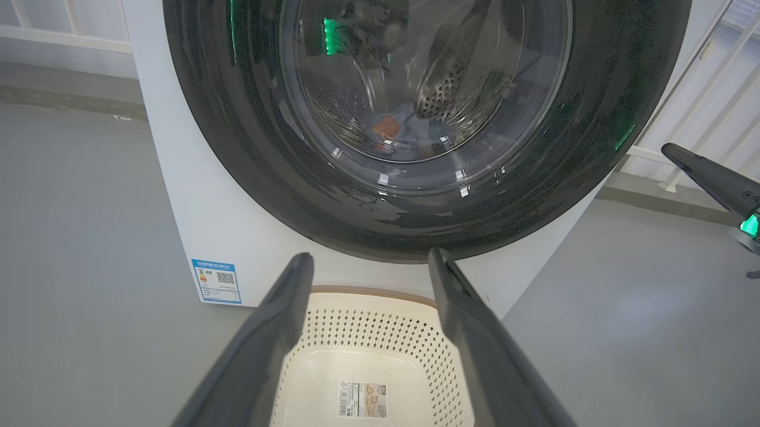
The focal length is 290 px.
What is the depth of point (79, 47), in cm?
86.2
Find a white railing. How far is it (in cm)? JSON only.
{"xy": [72, 40], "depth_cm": 84.4}
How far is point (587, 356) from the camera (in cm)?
58.5
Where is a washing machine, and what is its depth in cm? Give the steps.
Position in the image: (307, 158)
Edge pixels: (159, 159), (620, 159)
Apparent size = 620 - 159 = 461 px
True size ≈ 54.1 cm
Depth = focal length · true size / apparent size = 290 · 54.1 / 461 = 34.0 cm
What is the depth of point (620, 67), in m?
0.266
